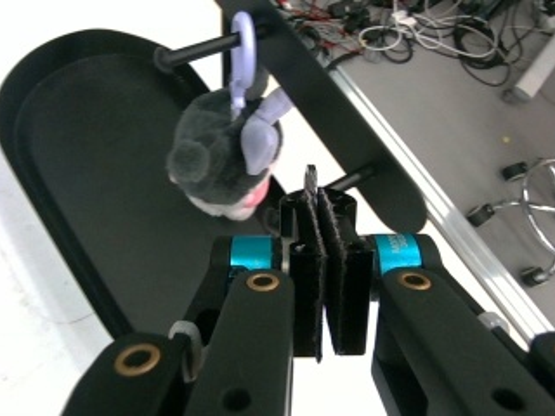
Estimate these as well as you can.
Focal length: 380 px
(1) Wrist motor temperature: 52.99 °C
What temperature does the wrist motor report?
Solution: 52.99 °C
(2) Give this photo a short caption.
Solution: Plush toy hanging from a black peg
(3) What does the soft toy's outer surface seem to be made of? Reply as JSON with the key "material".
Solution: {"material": "plush fabric"}
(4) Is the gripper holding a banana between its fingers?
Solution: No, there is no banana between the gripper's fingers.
(5) Are the camera and the dark grey plush toy at (224,160) more than 80 mm apart? Return a boolean.
Solution: true
